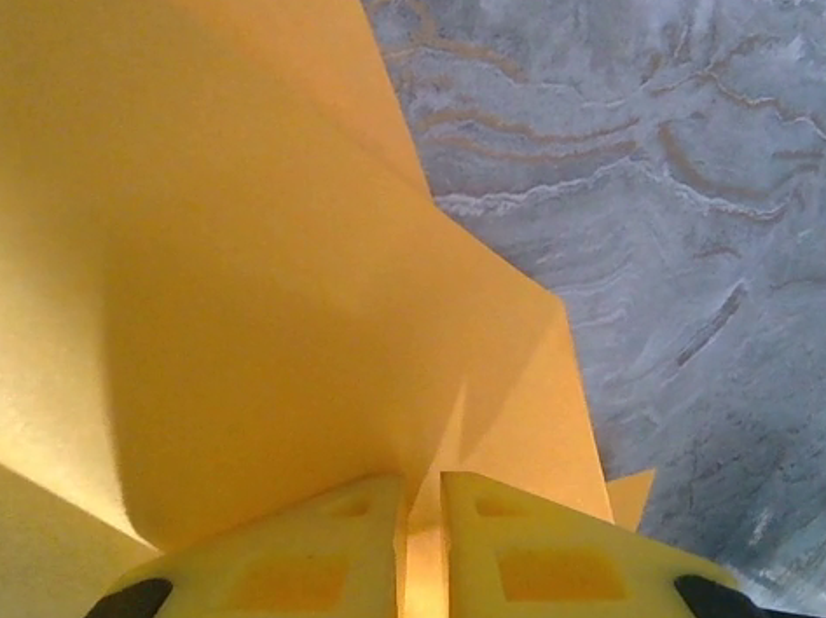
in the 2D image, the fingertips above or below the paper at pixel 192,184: below
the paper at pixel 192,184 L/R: left
